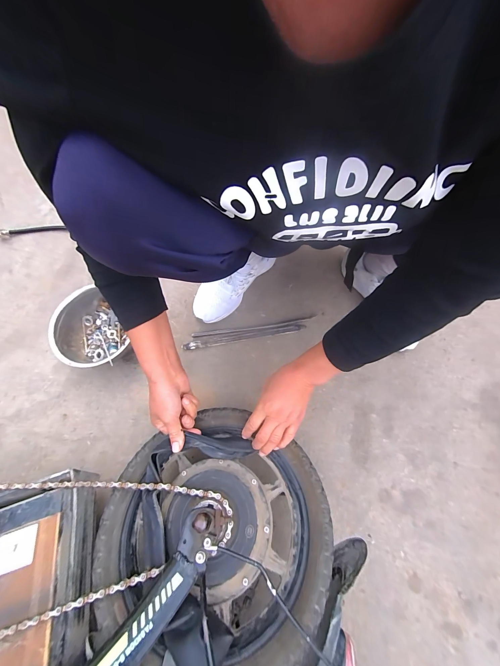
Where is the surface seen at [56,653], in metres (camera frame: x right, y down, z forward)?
(-0.230, 0.381, 0.300)

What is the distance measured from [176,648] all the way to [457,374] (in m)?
0.64

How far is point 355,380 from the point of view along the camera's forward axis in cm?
55.3

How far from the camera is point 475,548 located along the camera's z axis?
45.3 centimetres

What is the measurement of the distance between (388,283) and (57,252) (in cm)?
80.9

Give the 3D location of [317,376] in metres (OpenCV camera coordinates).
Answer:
(0.102, 0.065, 0.378)

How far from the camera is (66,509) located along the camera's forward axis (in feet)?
1.24

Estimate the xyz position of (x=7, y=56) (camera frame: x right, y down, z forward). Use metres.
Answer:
(-0.163, -0.187, 0.170)

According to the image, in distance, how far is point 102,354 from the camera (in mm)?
552

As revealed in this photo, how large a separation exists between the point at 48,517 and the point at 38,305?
19.07 inches

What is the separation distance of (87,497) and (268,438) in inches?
12.62

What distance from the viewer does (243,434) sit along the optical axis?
42.1 cm

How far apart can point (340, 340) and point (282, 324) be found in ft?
0.84

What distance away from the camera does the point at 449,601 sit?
0.44 meters

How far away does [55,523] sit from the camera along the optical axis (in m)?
0.36

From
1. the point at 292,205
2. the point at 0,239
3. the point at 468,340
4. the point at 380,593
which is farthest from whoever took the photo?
the point at 0,239

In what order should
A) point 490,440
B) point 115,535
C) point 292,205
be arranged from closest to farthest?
point 292,205 < point 115,535 < point 490,440

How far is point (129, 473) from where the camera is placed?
0.40 m

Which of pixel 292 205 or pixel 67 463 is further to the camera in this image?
pixel 67 463

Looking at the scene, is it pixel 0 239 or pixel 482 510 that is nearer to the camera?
pixel 482 510

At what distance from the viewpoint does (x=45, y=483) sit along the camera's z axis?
1.257 feet

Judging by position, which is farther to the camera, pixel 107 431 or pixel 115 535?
pixel 107 431

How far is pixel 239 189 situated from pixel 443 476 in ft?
2.04
